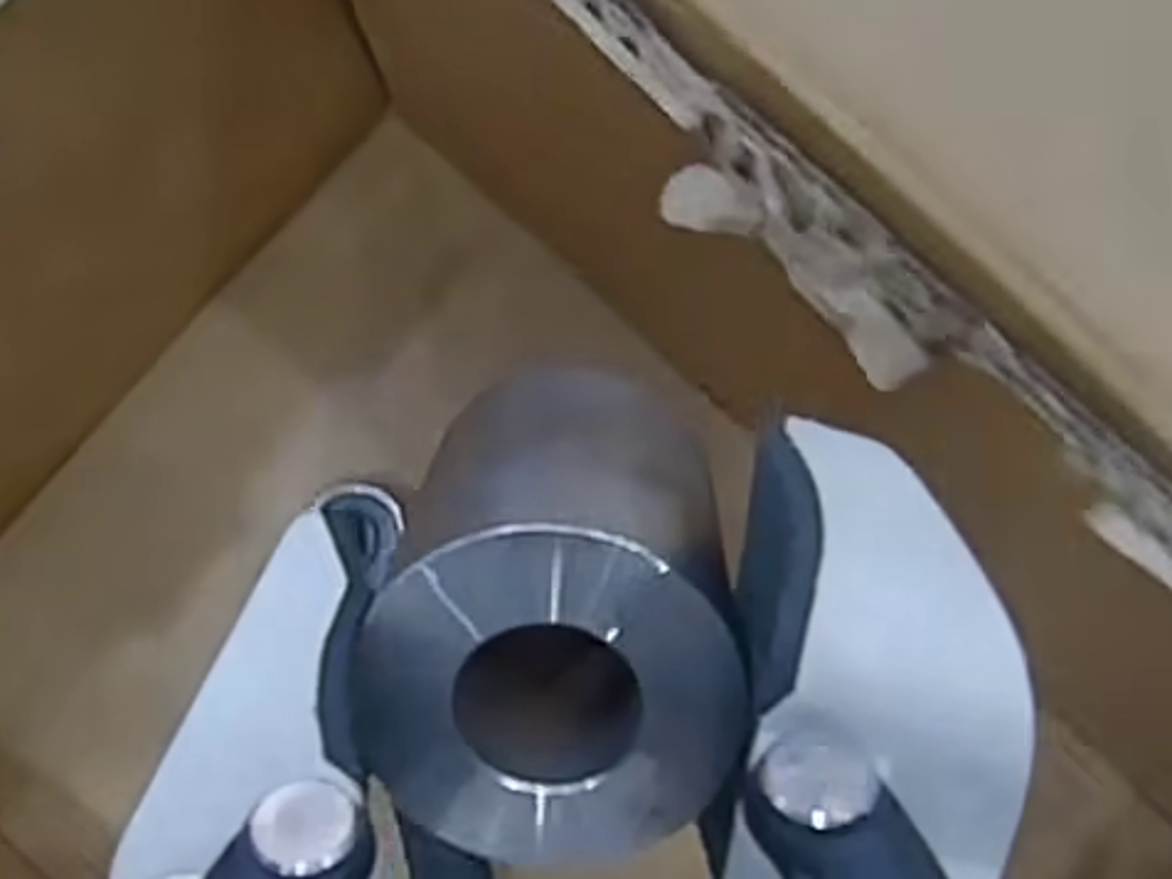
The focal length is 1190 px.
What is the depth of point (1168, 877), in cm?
29.8
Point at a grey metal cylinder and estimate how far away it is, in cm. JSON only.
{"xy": [547, 646], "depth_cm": 11.3}
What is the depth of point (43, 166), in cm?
22.5
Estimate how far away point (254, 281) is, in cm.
31.9
